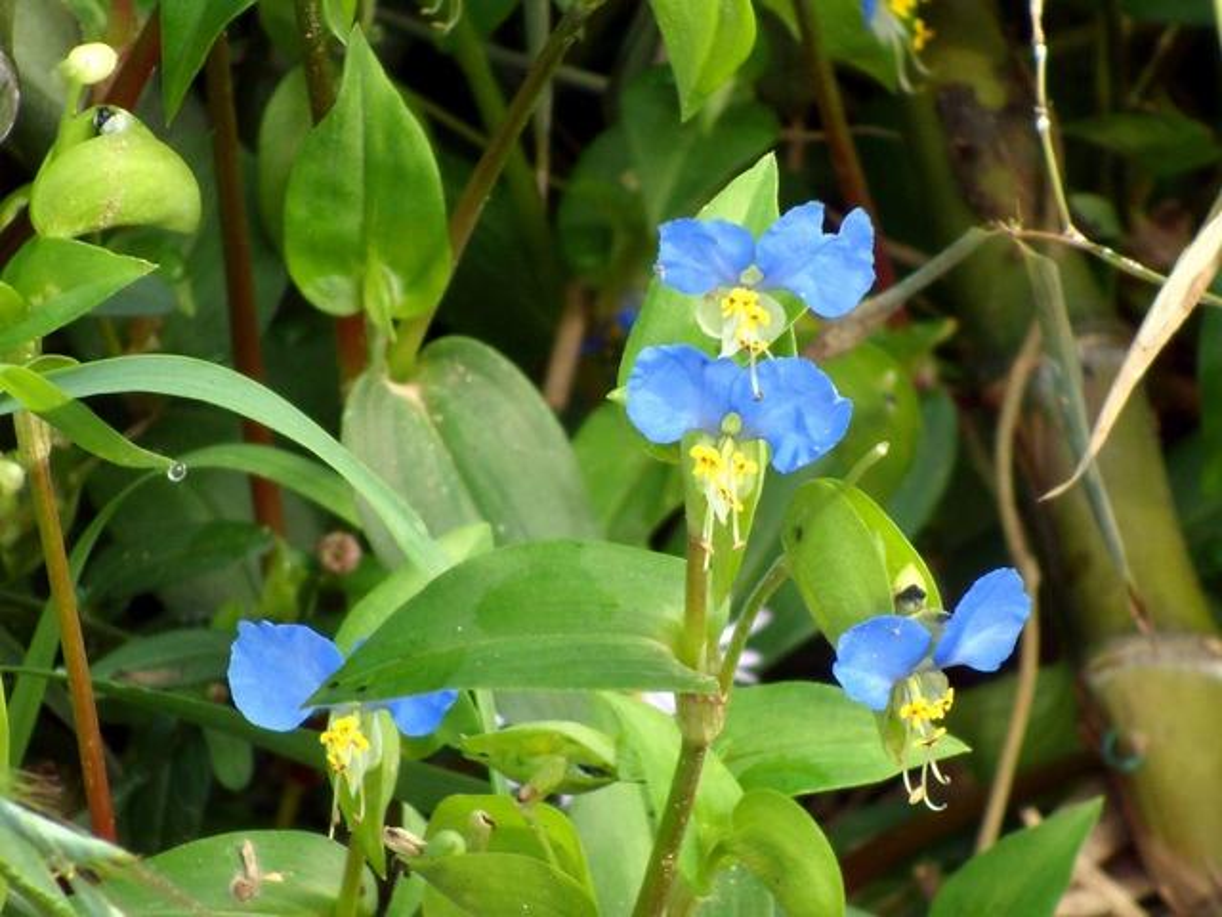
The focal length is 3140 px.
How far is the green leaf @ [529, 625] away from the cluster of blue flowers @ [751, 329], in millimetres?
Approximately 51 millimetres.
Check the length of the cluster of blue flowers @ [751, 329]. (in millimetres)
Approximately 47 millimetres.
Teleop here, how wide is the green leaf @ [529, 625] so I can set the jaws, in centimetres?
Approximately 1.9 centimetres.
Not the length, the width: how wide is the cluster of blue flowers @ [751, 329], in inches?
Approximately 1.1 inches.
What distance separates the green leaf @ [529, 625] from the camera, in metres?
Approximately 0.426 metres.
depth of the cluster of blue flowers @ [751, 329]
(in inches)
Approximately 16.9 inches.
